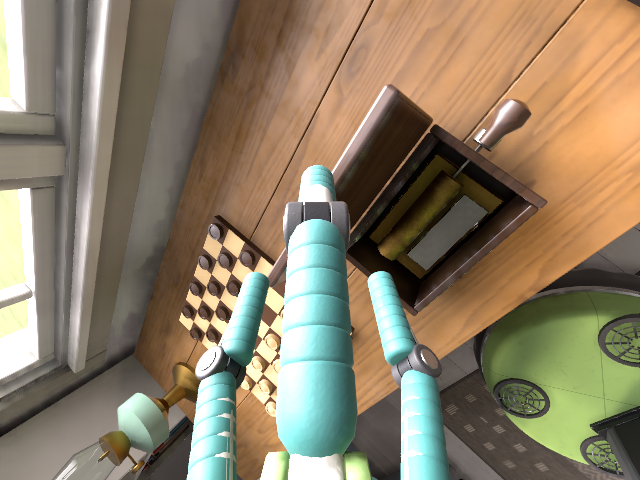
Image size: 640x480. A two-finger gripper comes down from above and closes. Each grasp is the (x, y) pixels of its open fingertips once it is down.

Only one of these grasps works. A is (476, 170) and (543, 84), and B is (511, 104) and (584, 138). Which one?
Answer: A

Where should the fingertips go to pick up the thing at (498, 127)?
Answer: [[476, 112], [523, 141]]

